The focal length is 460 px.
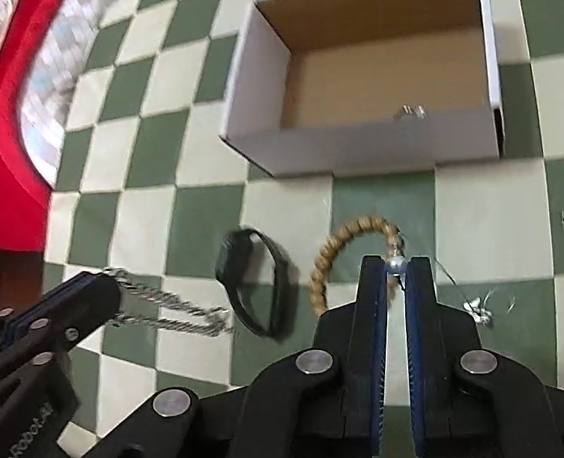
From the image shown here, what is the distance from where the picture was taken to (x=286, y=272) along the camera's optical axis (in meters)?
0.328

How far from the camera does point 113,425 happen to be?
1.246 feet

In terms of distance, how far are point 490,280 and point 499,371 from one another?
0.216 metres

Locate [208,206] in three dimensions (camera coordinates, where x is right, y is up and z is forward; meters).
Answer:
(-0.062, 0.017, 0.384)

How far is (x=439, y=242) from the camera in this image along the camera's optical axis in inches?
11.31

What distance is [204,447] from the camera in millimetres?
69

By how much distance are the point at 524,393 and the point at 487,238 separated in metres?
0.229

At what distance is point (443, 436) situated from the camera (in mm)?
65

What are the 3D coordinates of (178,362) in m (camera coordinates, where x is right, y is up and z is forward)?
(-0.087, -0.109, 0.362)

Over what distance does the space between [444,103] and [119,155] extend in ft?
1.071

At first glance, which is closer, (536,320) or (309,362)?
(309,362)

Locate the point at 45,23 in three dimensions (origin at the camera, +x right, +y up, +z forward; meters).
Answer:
(-0.379, 0.282, 0.587)

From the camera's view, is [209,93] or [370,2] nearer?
[370,2]

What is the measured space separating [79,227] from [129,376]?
17.0 cm

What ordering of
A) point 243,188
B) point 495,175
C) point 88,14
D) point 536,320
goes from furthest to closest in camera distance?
point 88,14 → point 243,188 → point 495,175 → point 536,320

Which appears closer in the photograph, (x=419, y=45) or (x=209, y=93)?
(x=419, y=45)

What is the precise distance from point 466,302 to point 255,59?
23.0cm

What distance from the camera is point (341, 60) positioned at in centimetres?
35.8

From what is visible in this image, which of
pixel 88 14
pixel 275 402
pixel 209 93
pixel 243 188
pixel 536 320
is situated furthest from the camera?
pixel 88 14

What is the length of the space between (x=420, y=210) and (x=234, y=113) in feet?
0.469

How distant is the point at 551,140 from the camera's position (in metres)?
0.265

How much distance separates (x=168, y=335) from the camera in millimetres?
373

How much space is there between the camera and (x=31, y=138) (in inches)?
21.77
